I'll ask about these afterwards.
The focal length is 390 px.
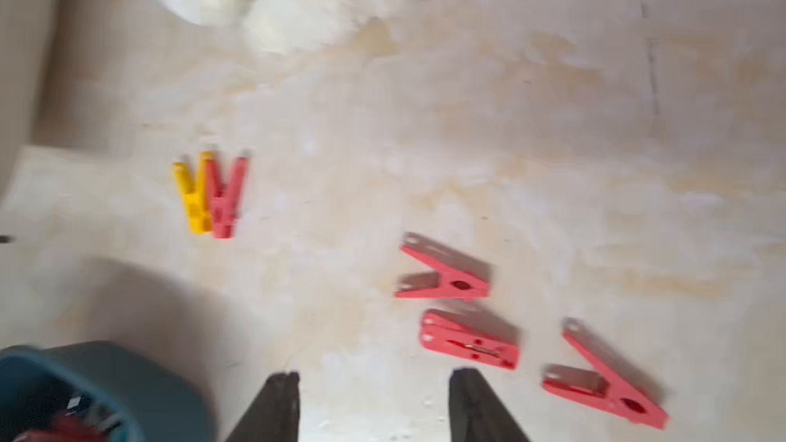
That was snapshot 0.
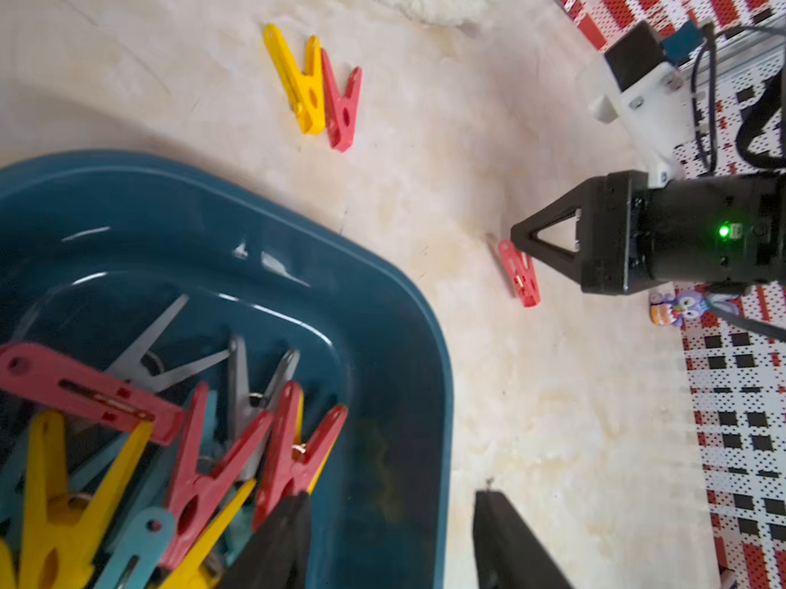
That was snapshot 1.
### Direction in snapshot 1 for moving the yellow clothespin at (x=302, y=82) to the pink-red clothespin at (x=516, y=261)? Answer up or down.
down

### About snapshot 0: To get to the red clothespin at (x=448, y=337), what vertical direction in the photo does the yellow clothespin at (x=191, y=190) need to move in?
down

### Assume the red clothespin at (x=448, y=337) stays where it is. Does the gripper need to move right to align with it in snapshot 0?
yes

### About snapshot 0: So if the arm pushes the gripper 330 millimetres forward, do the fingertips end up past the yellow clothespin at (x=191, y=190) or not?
yes

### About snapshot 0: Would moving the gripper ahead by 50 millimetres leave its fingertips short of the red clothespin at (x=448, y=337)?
yes

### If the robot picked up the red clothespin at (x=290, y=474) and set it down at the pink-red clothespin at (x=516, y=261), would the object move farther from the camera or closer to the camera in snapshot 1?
farther

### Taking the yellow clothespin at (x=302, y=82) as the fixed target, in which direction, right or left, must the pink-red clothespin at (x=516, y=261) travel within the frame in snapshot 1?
left

